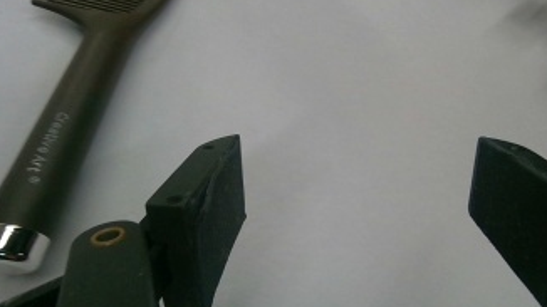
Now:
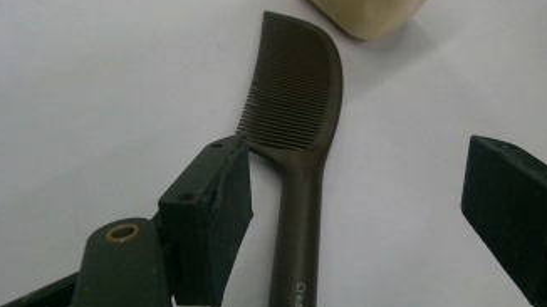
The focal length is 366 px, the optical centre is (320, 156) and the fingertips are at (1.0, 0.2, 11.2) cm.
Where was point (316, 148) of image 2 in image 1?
[134, 14]
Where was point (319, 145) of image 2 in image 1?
[140, 12]
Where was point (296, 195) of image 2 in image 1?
[92, 48]
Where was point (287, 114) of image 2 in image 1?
out of view
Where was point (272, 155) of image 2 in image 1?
[79, 14]
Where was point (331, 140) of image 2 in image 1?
[156, 11]
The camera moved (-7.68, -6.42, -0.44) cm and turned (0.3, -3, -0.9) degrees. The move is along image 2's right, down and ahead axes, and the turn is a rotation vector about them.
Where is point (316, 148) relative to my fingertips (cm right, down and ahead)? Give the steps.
Same point in image 1: (134, 14)
Lens distortion: small
With the camera's turn undone = (134, 14) rotated by (-0.3, 3, 0.9) degrees = (160, 17)
Shift in x = 160 - 316 = -156 px
Pixels from centre = 160 - 320 = -160 px
Depth = (focal length · move right - pixels from centre · move ahead) / shift = (366 · (-7.68) - (-160) · (-0.44)) / (-156) = (-2810.88 - 70.4) / (-156) = -2881.28 / (-156) = 18.5 cm
Right of the camera = (x - centre x) · depth / focal length = (316 - 320) · 18.5 / 366 = -0.2 cm
Down from the camera = (y - centre y) · depth / focal length = (148 - 156) · 18.5 / 366 = -0.4 cm
Offset = (right, down, depth) - fingertips = (-0.2, -0.4, 18.5) - (1.0, 0.2, 11.2) = (-1.2, -0.6, 7.3) cm
Would the fingertips close on that exact spot? no
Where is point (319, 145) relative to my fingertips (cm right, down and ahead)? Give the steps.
Same point in image 1: (140, 12)
Lens distortion: small
With the camera's turn undone = (140, 12) rotated by (-0.3, 3, 0.9) degrees = (166, 15)
Shift in x = 166 - 319 = -153 px
Pixels from centre = 166 - 320 = -154 px
Depth = (focal length · move right - pixels from centre · move ahead) / shift = (366 · (-7.68) - (-154) · (-0.44)) / (-153) = (-2810.88 - 67.76) / (-153) = -2878.64 / (-153) = 18.8 cm
Right of the camera = (x - centre x) · depth / focal length = (319 - 320) · 18.8 / 366 = -0.1 cm
Down from the camera = (y - centre y) · depth / focal length = (145 - 156) · 18.8 / 366 = -0.6 cm
Offset = (right, down, depth) - fingertips = (-0.1, -0.6, 18.8) - (1.0, 0.2, 11.2) = (-1.1, -0.8, 7.6) cm
Would the fingertips close on that exact spot? no
